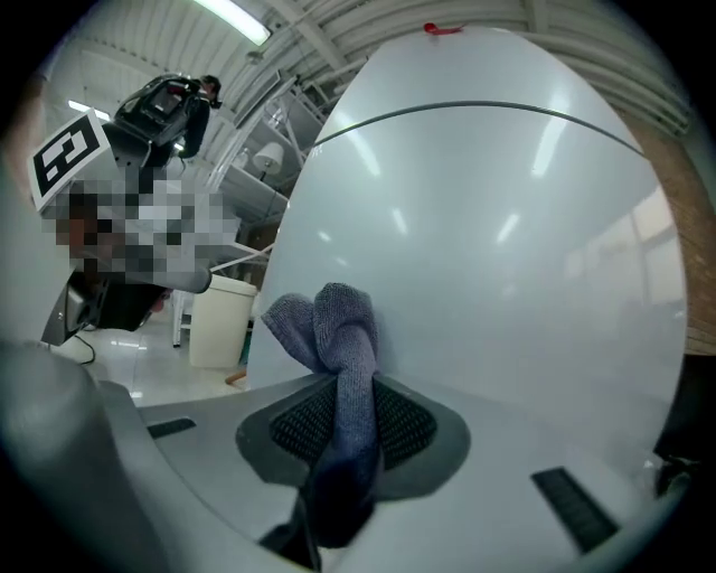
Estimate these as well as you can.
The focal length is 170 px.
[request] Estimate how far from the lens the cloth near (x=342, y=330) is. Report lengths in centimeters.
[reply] Its depth is about 10.1 centimeters.
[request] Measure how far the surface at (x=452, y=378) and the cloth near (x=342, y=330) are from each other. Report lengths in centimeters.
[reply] Just about 7.6 centimeters.
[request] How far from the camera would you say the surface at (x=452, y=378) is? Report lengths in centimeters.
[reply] I'd say 9.1 centimeters.
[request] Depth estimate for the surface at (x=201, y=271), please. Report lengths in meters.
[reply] I'd estimate 0.108 meters.
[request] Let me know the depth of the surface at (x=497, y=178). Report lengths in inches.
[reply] 3.7 inches or so.
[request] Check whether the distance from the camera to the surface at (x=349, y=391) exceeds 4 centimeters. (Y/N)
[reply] Y
